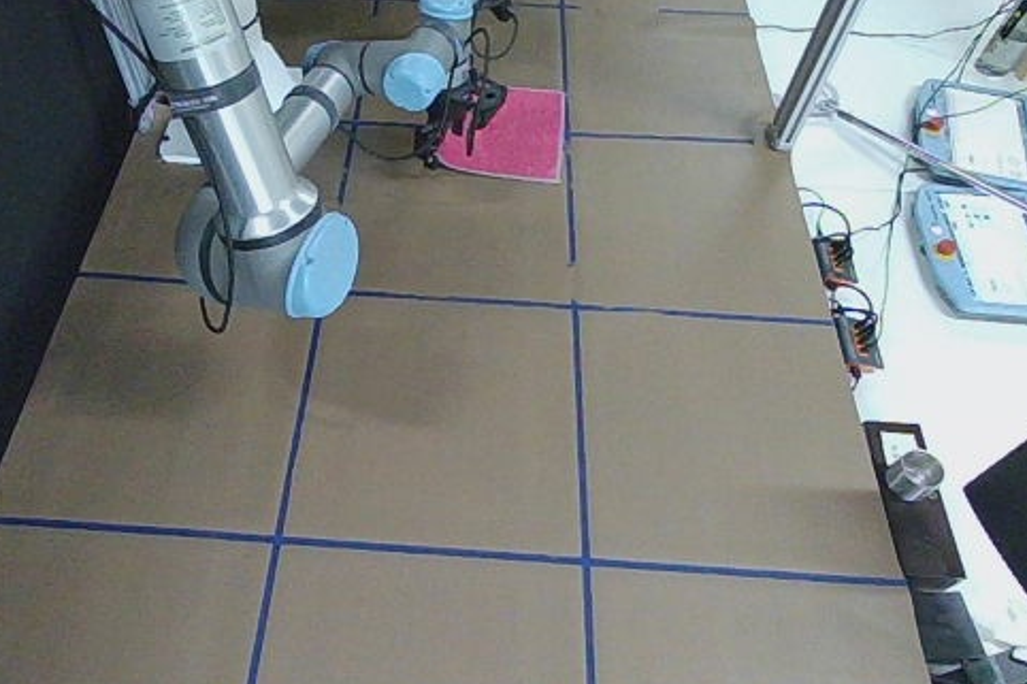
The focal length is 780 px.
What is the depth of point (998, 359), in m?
1.299
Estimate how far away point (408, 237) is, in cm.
131.5
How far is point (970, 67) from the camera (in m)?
1.721
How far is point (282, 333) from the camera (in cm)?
120.4
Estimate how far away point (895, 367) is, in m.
1.292
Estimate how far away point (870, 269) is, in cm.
141.0
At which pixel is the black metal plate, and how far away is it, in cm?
(923, 533), 106.4 cm
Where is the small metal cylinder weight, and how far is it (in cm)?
(919, 474), 108.8 cm
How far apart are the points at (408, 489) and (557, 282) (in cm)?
42.7
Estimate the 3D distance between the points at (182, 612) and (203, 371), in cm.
34.7
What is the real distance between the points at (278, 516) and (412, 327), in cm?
35.2
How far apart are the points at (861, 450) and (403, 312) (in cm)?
68.7
